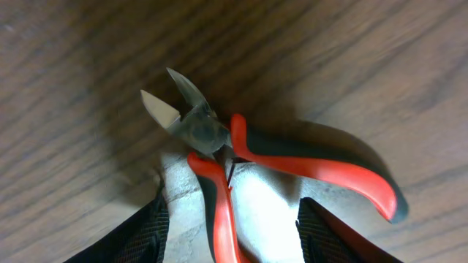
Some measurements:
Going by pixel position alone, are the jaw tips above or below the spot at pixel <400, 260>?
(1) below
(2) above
2

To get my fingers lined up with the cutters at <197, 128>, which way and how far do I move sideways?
0.4 inches left

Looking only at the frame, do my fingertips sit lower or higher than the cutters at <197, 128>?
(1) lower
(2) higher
1

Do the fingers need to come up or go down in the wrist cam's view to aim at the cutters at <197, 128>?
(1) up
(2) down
1

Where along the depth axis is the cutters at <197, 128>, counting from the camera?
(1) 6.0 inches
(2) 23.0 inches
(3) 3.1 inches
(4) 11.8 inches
3

